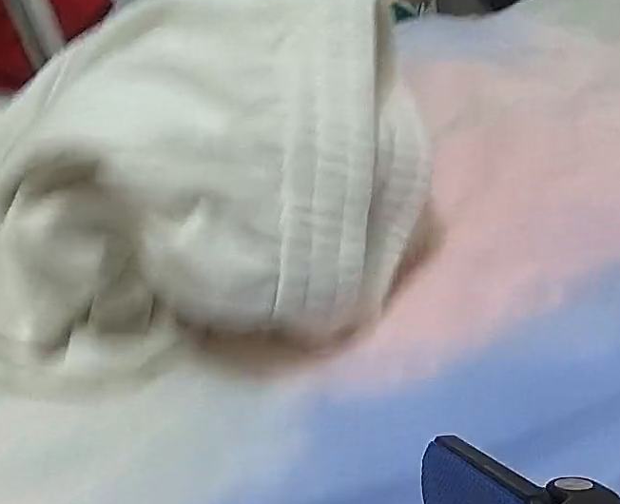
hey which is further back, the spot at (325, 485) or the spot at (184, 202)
The spot at (184, 202), by depth.
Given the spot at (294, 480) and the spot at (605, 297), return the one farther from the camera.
The spot at (605, 297) is farther.
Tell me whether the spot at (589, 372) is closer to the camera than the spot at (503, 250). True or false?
true
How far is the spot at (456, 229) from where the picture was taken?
I'd say 402 mm.
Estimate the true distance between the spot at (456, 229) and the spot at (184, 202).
I'd say 169 mm.
